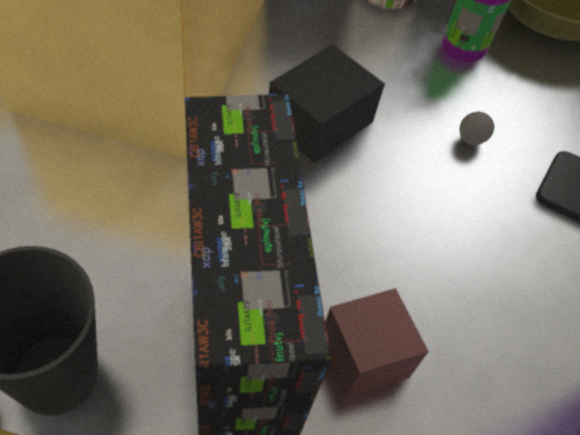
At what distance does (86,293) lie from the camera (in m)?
0.411

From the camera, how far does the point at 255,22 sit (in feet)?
2.374

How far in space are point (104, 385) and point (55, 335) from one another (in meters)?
0.056

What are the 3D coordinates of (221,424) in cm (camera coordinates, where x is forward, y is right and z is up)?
(34.6, -3.7, -11.1)

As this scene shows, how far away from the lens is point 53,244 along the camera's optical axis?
0.538 m

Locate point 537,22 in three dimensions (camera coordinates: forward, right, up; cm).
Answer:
(70.6, 25.2, 20.1)

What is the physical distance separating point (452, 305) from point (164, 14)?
12.69 inches

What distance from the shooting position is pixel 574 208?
1.991 ft

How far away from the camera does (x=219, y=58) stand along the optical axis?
0.611m

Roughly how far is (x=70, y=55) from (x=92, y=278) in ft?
0.618

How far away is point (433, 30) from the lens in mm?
741

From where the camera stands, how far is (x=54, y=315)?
466mm

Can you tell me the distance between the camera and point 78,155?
1.951ft
